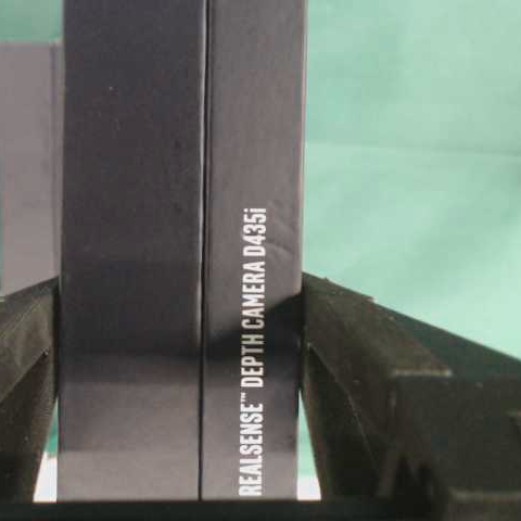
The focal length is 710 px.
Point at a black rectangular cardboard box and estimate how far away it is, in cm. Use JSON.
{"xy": [130, 277], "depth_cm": 12.9}
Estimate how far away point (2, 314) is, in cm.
12.4
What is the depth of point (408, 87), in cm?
44.0
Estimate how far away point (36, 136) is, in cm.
37.3
